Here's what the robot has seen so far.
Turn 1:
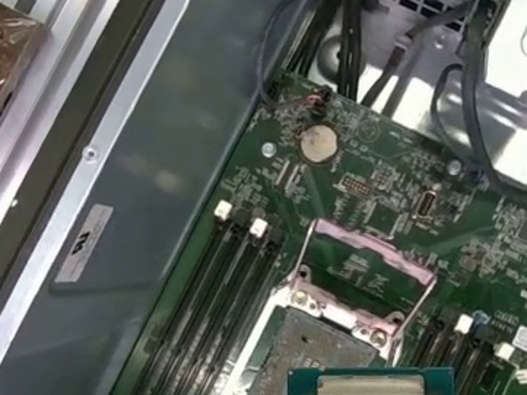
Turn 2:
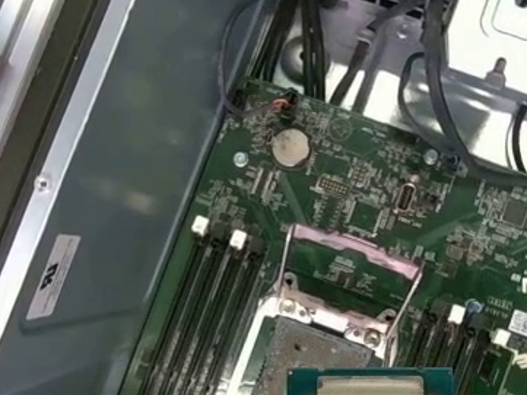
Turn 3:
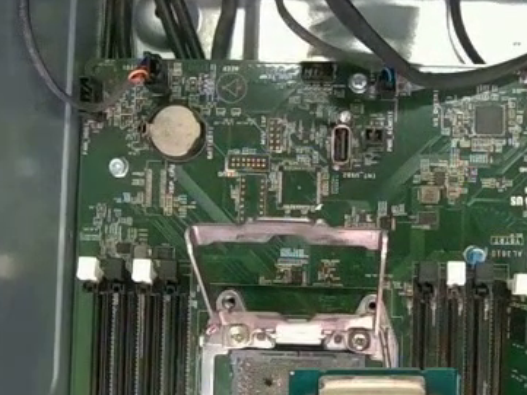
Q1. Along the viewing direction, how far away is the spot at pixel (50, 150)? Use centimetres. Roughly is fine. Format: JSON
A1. {"result_cm": 23}

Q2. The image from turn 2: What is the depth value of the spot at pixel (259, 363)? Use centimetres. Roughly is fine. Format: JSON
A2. {"result_cm": 30}

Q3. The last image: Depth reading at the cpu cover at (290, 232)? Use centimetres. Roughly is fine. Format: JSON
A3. {"result_cm": 22}

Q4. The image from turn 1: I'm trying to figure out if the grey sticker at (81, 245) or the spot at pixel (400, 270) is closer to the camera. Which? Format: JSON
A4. {"result": "grey sticker at (81, 245)"}

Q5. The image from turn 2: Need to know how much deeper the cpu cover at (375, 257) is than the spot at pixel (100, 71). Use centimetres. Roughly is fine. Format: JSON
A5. {"result_cm": 13}

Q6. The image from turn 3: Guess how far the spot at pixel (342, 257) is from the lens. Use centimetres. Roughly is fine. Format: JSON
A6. {"result_cm": 22}

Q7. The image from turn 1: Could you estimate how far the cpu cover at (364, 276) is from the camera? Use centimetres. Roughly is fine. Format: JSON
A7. {"result_cm": 30}

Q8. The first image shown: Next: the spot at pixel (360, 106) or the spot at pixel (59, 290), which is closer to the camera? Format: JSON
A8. {"result": "spot at pixel (59, 290)"}

